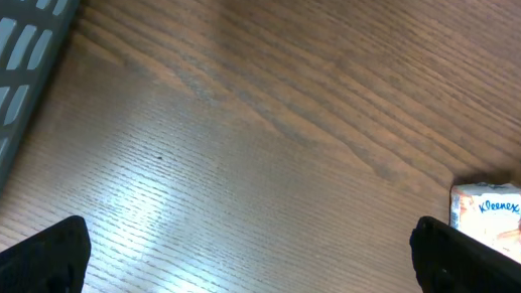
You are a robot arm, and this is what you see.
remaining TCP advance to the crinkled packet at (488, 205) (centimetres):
14
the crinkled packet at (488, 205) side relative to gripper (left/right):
right
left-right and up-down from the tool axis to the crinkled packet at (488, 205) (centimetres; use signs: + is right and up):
[20, -11]
